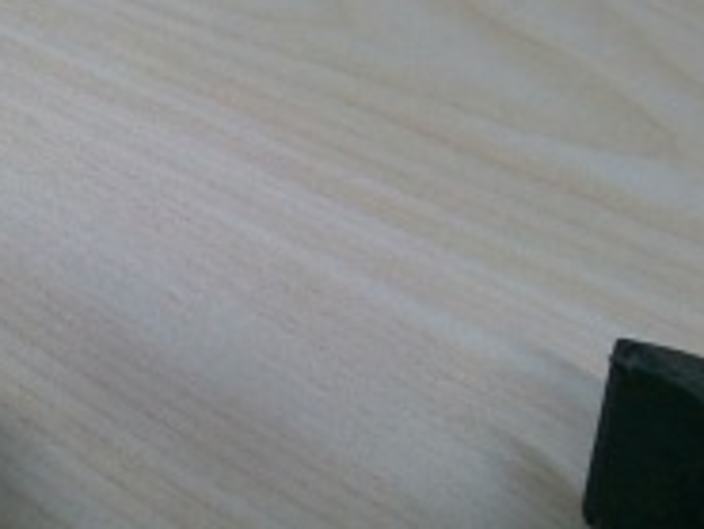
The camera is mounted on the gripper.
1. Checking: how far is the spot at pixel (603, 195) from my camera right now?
about 136 millimetres
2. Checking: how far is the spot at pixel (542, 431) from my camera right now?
about 112 millimetres
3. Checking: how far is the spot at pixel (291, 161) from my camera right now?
about 129 millimetres
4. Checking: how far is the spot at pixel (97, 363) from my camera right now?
about 105 millimetres
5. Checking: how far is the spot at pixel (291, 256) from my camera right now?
about 120 millimetres
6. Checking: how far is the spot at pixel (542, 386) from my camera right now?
about 116 millimetres
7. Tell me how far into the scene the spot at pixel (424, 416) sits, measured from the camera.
about 110 millimetres
